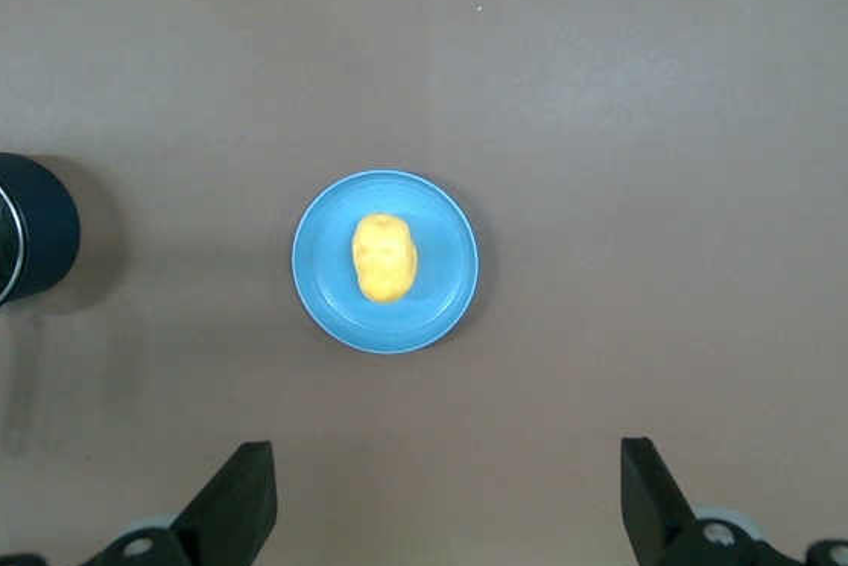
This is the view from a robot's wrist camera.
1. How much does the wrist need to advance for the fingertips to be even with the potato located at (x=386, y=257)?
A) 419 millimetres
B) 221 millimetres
A
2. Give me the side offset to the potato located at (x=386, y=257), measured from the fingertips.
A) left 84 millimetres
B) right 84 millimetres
A
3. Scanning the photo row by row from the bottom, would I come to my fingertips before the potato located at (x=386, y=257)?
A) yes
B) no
A
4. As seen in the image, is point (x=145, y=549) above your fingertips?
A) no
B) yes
A
